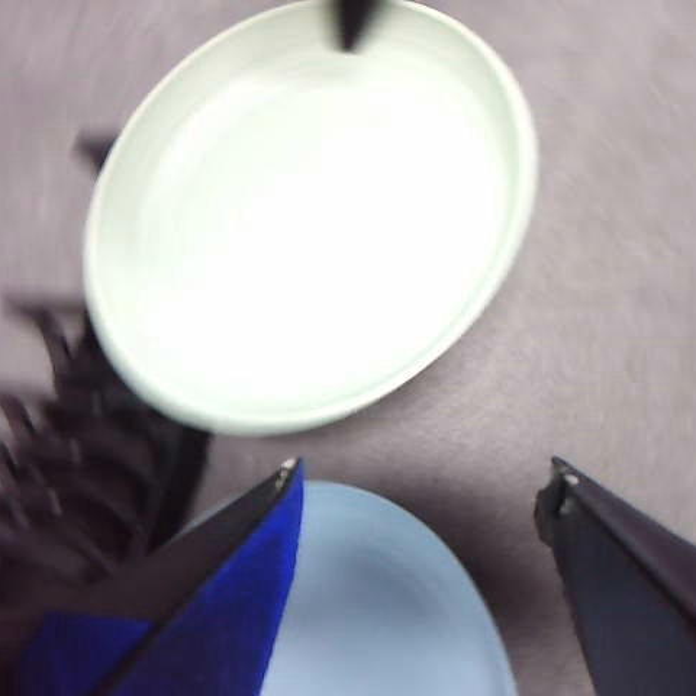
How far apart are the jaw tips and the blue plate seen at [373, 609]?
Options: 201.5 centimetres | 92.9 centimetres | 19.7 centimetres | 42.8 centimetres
19.7 centimetres
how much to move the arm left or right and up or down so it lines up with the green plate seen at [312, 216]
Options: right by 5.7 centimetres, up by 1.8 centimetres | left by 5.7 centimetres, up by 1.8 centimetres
left by 5.7 centimetres, up by 1.8 centimetres
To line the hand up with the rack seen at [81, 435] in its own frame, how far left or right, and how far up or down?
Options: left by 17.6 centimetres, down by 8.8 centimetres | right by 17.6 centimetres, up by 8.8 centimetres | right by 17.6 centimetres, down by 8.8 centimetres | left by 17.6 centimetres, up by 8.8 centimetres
left by 17.6 centimetres, down by 8.8 centimetres
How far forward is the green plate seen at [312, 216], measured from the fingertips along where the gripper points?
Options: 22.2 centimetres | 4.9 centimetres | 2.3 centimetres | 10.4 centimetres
22.2 centimetres
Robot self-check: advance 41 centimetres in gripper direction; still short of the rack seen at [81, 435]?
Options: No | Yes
No
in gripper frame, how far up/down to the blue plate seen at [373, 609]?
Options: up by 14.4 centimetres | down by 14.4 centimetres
down by 14.4 centimetres
